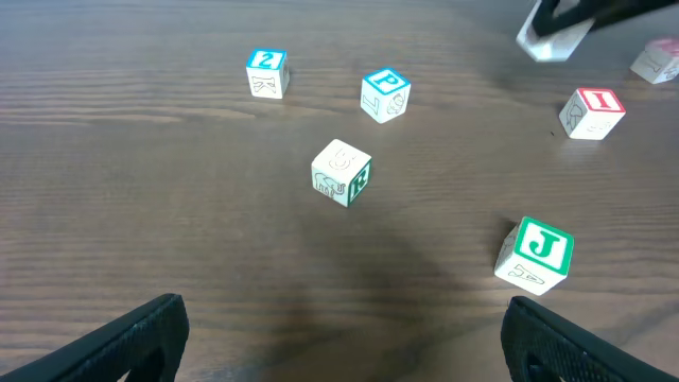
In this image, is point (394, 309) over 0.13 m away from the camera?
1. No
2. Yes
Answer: 2
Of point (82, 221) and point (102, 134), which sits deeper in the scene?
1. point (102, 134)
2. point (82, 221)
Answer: 1
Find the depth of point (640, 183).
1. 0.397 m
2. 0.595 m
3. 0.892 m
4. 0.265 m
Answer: 4
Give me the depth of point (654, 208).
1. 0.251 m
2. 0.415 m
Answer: 1
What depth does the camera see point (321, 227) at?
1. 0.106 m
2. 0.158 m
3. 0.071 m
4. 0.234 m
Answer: 4
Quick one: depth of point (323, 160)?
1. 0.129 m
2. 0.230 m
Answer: 2
